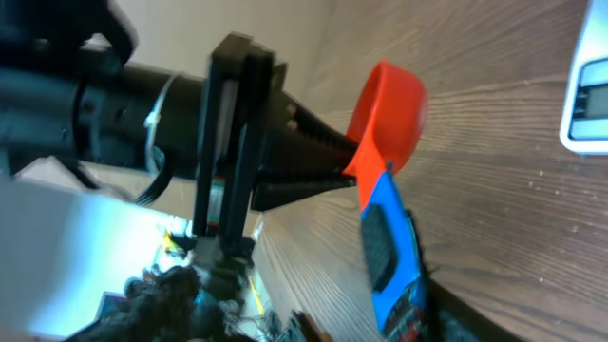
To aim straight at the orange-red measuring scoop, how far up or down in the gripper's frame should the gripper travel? 3 centimeters up
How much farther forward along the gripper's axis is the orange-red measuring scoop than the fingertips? 7 centimeters
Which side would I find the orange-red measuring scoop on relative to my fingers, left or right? Right
